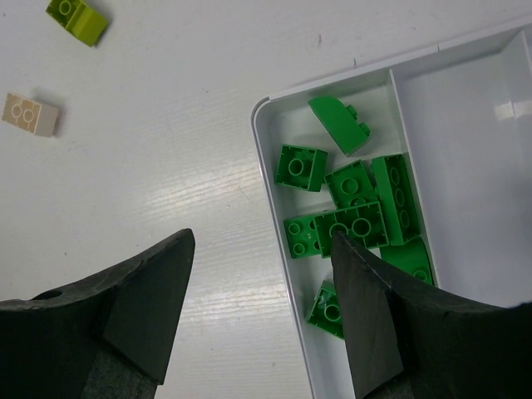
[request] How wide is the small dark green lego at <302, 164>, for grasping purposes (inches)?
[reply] 1.4 inches
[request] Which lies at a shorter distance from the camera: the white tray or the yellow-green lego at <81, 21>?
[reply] the white tray
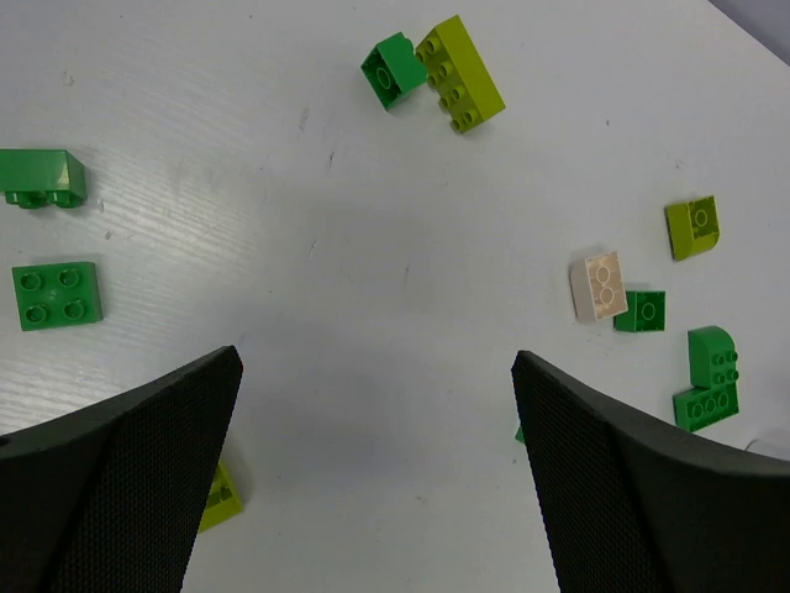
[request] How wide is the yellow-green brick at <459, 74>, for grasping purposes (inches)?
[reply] 1.3 inches
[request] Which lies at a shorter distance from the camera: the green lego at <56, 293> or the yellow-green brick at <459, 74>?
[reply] the green lego
